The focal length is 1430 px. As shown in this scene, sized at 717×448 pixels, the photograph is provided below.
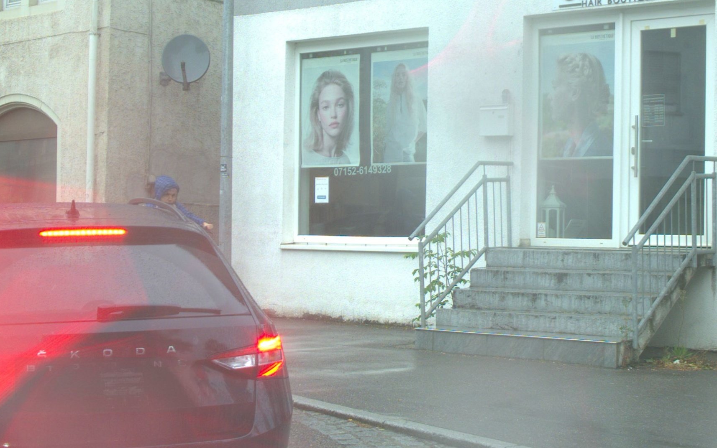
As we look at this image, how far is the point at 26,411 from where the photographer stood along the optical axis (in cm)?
535

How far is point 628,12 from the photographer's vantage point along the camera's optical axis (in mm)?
14117

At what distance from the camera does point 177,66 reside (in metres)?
19.7

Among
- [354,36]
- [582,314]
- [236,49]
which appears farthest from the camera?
[236,49]

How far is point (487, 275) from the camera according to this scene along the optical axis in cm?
1394

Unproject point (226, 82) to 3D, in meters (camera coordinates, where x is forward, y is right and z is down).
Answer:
(21.01, -1.94, -2.07)

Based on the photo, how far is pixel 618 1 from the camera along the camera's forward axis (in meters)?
14.0

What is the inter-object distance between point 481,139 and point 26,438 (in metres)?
10.2

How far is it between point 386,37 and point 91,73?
5.23 metres

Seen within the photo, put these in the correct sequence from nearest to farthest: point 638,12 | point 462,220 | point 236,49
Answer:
1. point 638,12
2. point 462,220
3. point 236,49

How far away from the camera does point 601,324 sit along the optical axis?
12.5 metres

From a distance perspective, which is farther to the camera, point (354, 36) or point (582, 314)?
point (354, 36)

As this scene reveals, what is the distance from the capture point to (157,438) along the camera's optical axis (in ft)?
17.9

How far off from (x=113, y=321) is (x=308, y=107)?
11665mm

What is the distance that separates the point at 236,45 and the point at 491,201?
7.35 meters

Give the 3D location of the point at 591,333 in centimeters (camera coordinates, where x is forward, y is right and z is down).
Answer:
(1252, 203, 95)

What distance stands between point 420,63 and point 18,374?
10.9 m

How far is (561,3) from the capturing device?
1445 cm

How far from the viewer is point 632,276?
12.9 m

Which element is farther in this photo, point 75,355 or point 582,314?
point 582,314

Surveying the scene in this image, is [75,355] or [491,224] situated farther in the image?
[491,224]

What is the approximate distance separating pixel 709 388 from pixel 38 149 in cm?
1307

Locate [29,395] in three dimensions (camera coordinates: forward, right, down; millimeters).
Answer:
(5409, -1245, 646)
